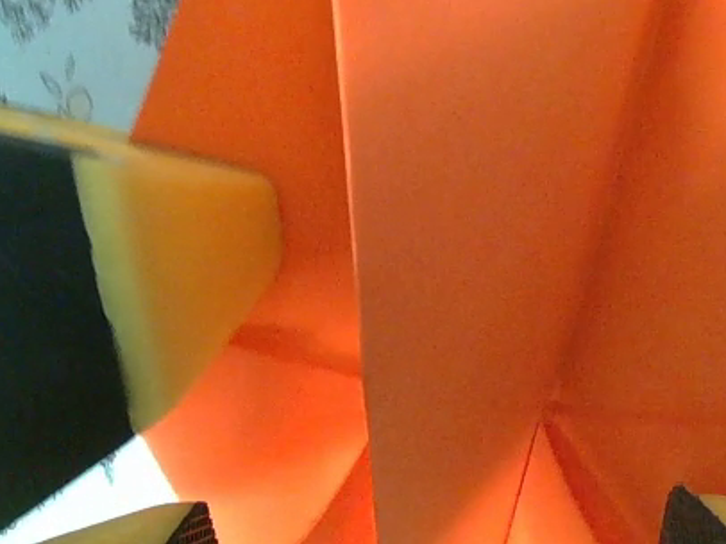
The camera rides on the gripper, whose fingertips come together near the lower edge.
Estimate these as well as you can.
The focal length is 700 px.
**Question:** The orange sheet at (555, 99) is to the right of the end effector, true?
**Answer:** Yes.

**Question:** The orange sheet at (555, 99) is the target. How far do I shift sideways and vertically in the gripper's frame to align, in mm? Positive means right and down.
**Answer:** (16, -51)

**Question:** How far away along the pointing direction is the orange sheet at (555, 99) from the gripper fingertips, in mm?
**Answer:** 30

